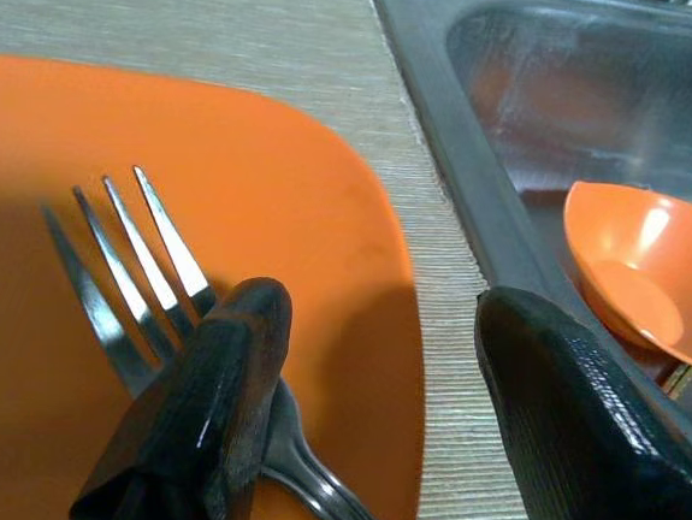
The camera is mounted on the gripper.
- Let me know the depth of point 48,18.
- 206 mm
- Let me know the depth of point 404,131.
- 203 mm
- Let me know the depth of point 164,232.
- 128 mm
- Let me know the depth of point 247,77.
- 206 mm
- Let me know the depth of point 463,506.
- 103 mm
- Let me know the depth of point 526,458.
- 78 mm
